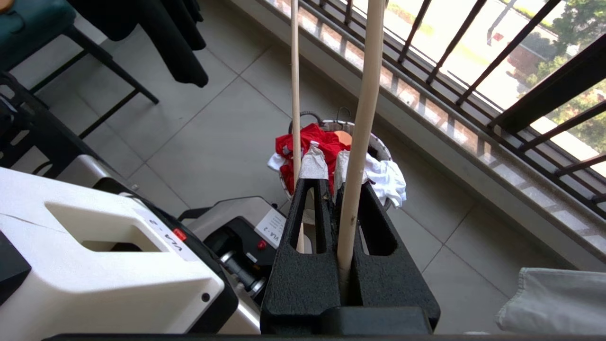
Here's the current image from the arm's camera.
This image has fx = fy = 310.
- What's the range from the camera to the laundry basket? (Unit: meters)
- 1.01 metres
